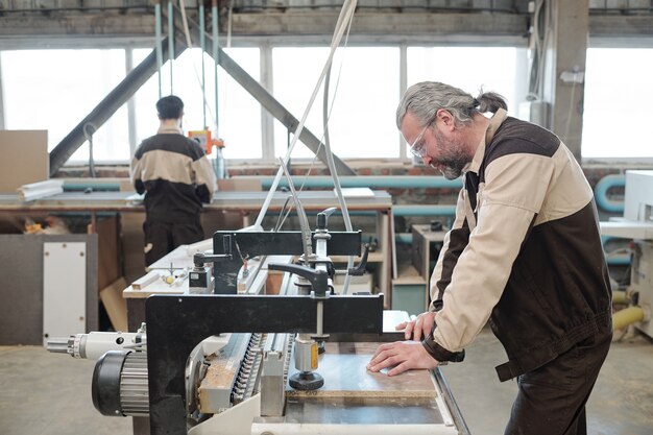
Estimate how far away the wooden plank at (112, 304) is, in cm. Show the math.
Edge pixels: (121, 277), (122, 331)
Real span ~ 30.1 cm
Span in the image = sqrt((122 - 121)**2 + (331 - 277)**2) = 54 px
Focal length ~ 590 px
Distance from the camera = focal length * real span / span in the image = 590 * 30.1 / 54 = 328.9 cm
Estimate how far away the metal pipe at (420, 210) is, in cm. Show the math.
Edge pixels: (392, 210), (455, 210)
Real span ~ 39.1 cm
Span in the image = 455 - 392 = 63 px
Distance from the camera = focal length * real span / span in the image = 590 * 39.1 / 63 = 366.2 cm
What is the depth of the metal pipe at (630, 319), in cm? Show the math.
Edge pixels: (612, 323), (644, 311)
Real span ~ 17.4 cm
Span in the image = sqrt((644 - 612)**2 + (323 - 311)**2) = 34 px
Distance from the camera = focal length * real span / span in the image = 590 * 17.4 / 34 = 301.9 cm
